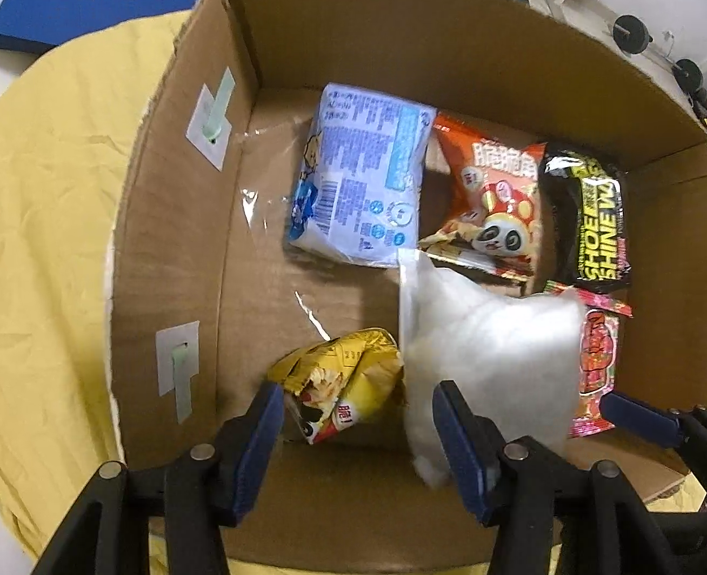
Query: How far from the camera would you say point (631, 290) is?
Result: About 210 millimeters.
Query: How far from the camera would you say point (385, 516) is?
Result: About 129 millimeters.
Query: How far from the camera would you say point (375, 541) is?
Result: About 111 millimeters.
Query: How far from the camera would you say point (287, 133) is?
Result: About 192 millimeters.
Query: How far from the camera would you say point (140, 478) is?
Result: About 62 millimeters.
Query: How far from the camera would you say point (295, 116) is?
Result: About 193 millimeters.
